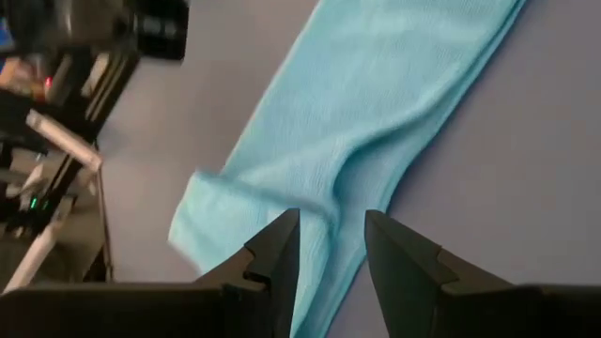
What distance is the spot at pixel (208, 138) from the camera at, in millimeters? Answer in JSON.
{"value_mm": 345}

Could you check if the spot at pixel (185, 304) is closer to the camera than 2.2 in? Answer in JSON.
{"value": true}

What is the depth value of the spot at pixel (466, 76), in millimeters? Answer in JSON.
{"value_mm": 166}

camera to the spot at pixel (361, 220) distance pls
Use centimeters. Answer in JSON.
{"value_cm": 18.0}

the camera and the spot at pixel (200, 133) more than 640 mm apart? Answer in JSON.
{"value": false}

